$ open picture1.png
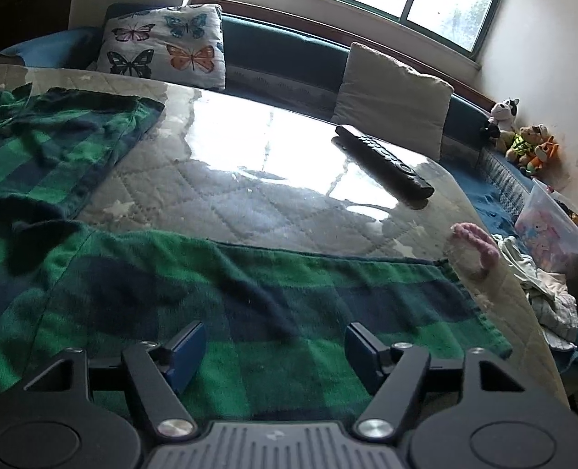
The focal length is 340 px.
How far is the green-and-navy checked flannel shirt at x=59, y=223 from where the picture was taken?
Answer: Relative to the camera, the green-and-navy checked flannel shirt at x=59, y=223 sits at a depth of 167mm.
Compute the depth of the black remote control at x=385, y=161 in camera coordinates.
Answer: The black remote control at x=385, y=161 lies at roughly 411mm from the camera.
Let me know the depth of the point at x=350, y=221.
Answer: The z-distance from the camera to the point at x=350, y=221 is 302mm.
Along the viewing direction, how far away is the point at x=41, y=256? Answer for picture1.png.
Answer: The distance from the camera to the point at x=41, y=256 is 152mm.
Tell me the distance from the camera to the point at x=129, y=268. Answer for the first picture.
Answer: Looking through the camera, the point at x=129, y=268 is about 168mm away.
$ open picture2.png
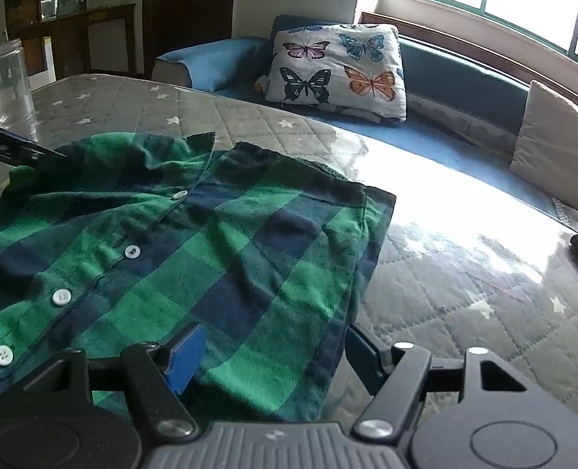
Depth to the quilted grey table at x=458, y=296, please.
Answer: The quilted grey table at x=458, y=296 sits 233mm from the camera.
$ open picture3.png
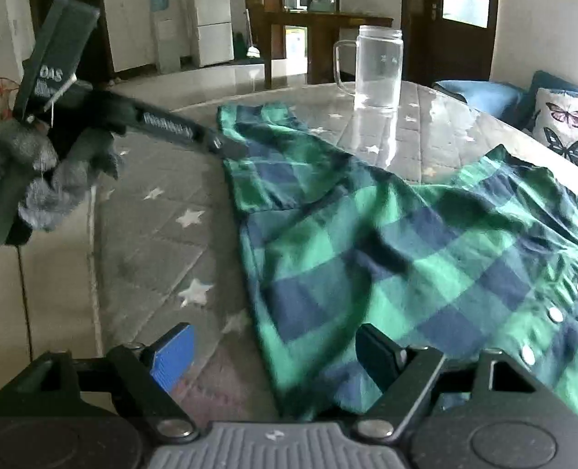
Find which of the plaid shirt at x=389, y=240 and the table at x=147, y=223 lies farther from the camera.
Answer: Between the plaid shirt at x=389, y=240 and the table at x=147, y=223, the more distant from the lens is the table.
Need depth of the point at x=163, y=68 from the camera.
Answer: The scene depth at the point at x=163, y=68 is 4025mm.
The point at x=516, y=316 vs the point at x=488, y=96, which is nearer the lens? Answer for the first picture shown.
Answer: Of the point at x=488, y=96 and the point at x=516, y=316, the one nearer the lens is the point at x=516, y=316.
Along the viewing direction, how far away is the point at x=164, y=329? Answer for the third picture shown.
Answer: The camera sees the point at x=164, y=329 at a depth of 204mm.
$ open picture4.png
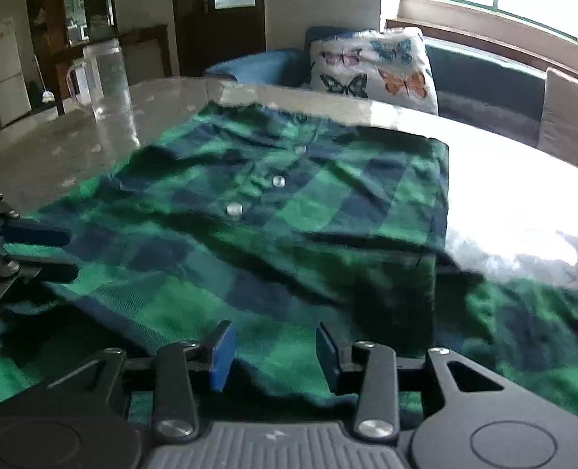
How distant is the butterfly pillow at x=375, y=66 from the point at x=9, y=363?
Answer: The real-world distance between the point at x=9, y=363 and the butterfly pillow at x=375, y=66 is approximately 1661mm.
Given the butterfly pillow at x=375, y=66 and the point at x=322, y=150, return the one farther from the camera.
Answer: Of the butterfly pillow at x=375, y=66 and the point at x=322, y=150, the one farther from the camera is the butterfly pillow at x=375, y=66.
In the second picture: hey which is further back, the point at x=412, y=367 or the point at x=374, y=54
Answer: Measured from the camera, the farther of the point at x=412, y=367 and the point at x=374, y=54 is the point at x=374, y=54.
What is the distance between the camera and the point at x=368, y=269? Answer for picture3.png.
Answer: The z-distance from the camera to the point at x=368, y=269 is 234mm.
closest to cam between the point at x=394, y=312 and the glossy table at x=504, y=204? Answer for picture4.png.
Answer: The nearer to the camera, of the point at x=394, y=312 and the glossy table at x=504, y=204, is the point at x=394, y=312.
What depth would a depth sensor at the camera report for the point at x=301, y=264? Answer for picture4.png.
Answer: The point at x=301, y=264 appears at a camera distance of 223mm.
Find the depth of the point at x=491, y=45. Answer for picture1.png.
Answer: The point at x=491, y=45 is at a depth of 1940mm.
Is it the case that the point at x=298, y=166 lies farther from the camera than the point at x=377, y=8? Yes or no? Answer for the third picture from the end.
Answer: no
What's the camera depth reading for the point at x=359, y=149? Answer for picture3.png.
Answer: Measured from the camera, the point at x=359, y=149 is 404mm away.
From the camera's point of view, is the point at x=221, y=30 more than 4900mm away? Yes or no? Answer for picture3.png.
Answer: no
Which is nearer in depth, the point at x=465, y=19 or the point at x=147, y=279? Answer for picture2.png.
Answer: Of the point at x=465, y=19 and the point at x=147, y=279, the lower depth value goes to the point at x=147, y=279.
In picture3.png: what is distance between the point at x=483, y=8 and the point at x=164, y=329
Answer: The vector from the point at x=483, y=8 to the point at x=164, y=329 has a length of 2802mm.
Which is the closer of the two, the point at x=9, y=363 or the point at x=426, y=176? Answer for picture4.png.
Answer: Checking the point at x=9, y=363 against the point at x=426, y=176, the one with less depth is the point at x=9, y=363.
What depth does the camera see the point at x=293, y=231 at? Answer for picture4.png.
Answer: The camera's distance to the point at x=293, y=231 comes out to 264mm.
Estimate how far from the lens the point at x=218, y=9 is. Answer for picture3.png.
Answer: Relative to the camera, the point at x=218, y=9 sits at a depth of 3624mm.
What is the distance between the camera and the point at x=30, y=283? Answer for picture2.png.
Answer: The depth of the point at x=30, y=283 is 186mm.
